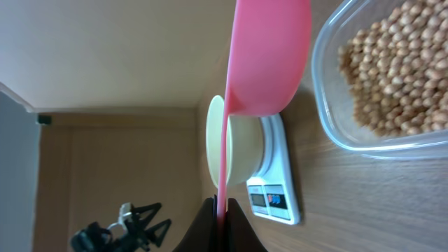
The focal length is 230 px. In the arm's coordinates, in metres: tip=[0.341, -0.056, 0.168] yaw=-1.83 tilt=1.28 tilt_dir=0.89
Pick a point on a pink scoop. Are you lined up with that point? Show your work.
Pink scoop: at (271, 32)
Spot straight below the gripper: right of the picture
Gap right in the picture ~ -0.004 m
Gap up in the picture ~ 0.078 m
Picture right, in the arm's axes = (cos(yaw), sin(yaw)) = (cos(-1.83), sin(-1.83)) = (-0.256, -0.967)
Picture up, in the arm's axes = (-sin(yaw), cos(yaw)) = (0.967, -0.256)
Move = gap right * picture right + gap up * picture up = -0.004 * (-0.256, -0.967) + 0.078 * (0.967, -0.256) = (0.076, -0.016) m
New position = tip + move = (0.341, -0.056) + (0.076, -0.016) = (0.417, -0.072) m
Length of the move = sqrt(0.076**2 + (-0.016)**2) = 0.078 m
Lined up (within 0.02 m)? 0.078 >= 0.02, so no
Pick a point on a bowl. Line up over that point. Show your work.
Bowl: at (245, 129)
Spot straight below the gripper: right of the picture
Gap right in the picture ~ -0.232 m
Gap up in the picture ~ 0.023 m
Picture right, in the arm's axes = (cos(yaw), sin(yaw)) = (cos(-1.83), sin(-1.83)) = (-0.256, -0.967)
Picture up, in the arm's axes = (-sin(yaw), cos(yaw)) = (0.967, -0.256)
Move = gap right * picture right + gap up * picture up = -0.232 * (-0.256, -0.967) + 0.023 * (0.967, -0.256) = (0.082, 0.218) m
New position = tip + move = (0.341, -0.056) + (0.082, 0.218) = (0.423, 0.162) m
Length of the move = sqrt(0.082**2 + 0.218**2) = 0.233 m
Already lined up (within 0.02 m)? 0.233 >= 0.02, so no
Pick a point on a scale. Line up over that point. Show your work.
Scale: at (274, 206)
Spot straight below the gripper: right of the picture
Gap right in the picture ~ -0.248 m
Gap up in the picture ~ -0.108 m
Picture right, in the arm's axes = (cos(yaw), sin(yaw)) = (cos(-1.83), sin(-1.83)) = (-0.256, -0.967)
Picture up, in the arm's axes = (-sin(yaw), cos(yaw)) = (0.967, -0.256)
Move = gap right * picture right + gap up * picture up = -0.248 * (-0.256, -0.967) + (-0.108) * (0.967, -0.256) = (-0.041, 0.267) m
New position = tip + move = (0.341, -0.056) + (-0.041, 0.267) = (0.300, 0.211) m
Length of the move = sqrt((-0.041)**2 + 0.267**2) = 0.270 m
Already lined up (within 0.02 m)? 0.270 >= 0.02, so no
